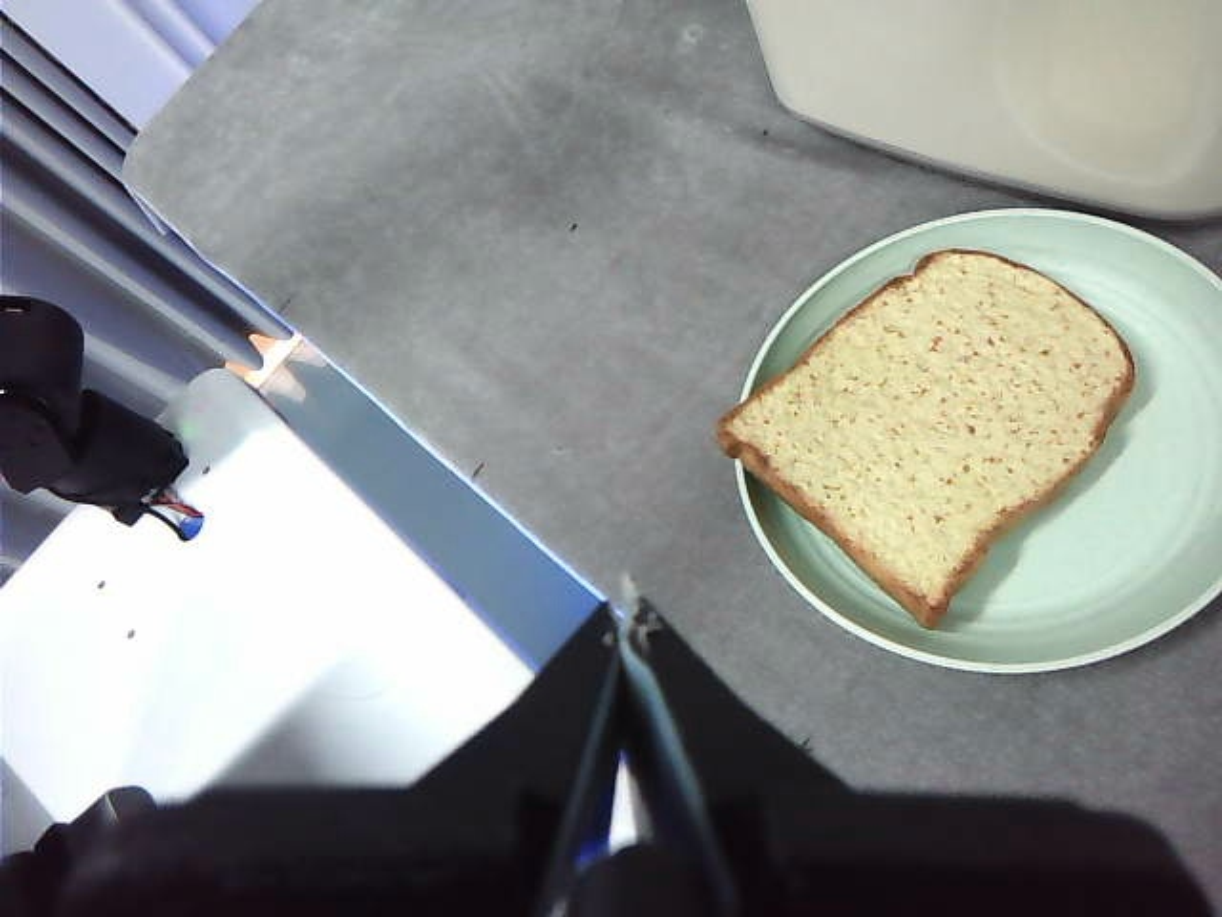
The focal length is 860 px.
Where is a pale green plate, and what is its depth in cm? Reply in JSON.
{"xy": [1114, 564], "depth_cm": 31.6}
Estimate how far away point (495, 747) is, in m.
0.086
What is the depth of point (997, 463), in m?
0.325
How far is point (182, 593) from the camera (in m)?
0.490
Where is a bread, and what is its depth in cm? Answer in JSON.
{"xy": [965, 390], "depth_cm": 34.2}
